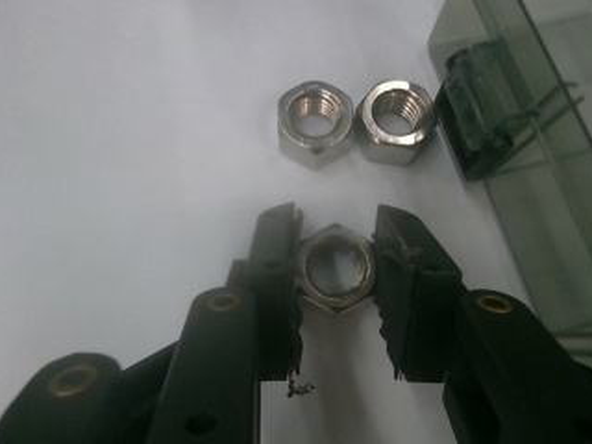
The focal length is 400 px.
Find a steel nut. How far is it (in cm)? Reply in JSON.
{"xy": [313, 98], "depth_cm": 11.5}
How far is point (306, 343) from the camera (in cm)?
10.7
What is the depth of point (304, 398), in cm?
10.3
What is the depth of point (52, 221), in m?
0.117
